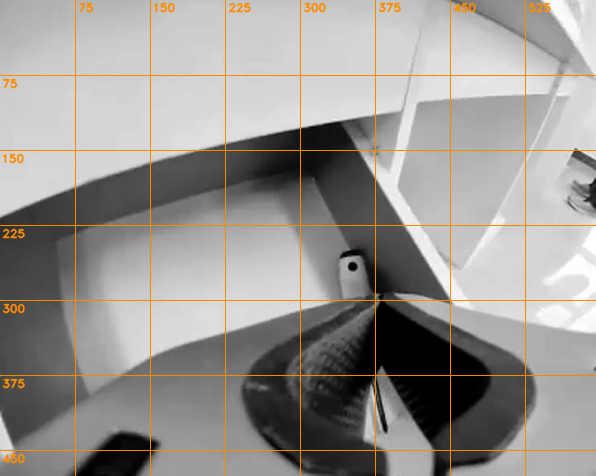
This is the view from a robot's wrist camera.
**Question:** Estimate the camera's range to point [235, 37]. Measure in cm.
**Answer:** 7.2

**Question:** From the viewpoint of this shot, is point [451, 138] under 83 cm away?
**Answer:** yes

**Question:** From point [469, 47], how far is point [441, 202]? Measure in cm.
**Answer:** 70.0

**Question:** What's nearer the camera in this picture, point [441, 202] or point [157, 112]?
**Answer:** point [157, 112]

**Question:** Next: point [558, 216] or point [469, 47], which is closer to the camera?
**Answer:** point [469, 47]

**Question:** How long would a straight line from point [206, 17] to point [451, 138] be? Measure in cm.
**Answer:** 73.0

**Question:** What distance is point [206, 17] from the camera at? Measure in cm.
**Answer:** 6.4

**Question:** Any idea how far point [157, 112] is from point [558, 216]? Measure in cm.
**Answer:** 166.6

